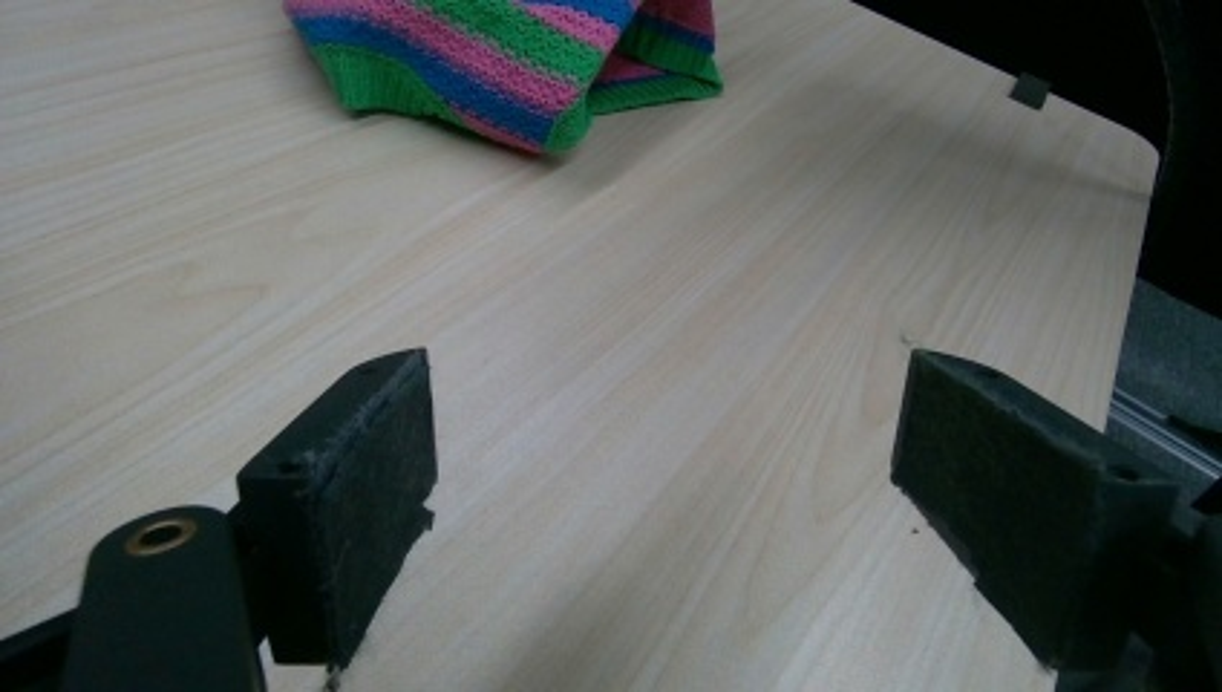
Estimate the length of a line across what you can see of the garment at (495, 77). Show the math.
Actual size: about 18.5 cm
Edges: (327, 77), (719, 77)
Size in the image = 719 - 327 = 392 px
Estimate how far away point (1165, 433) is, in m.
1.148
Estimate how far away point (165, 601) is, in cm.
5.3
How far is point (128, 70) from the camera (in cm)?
24.3
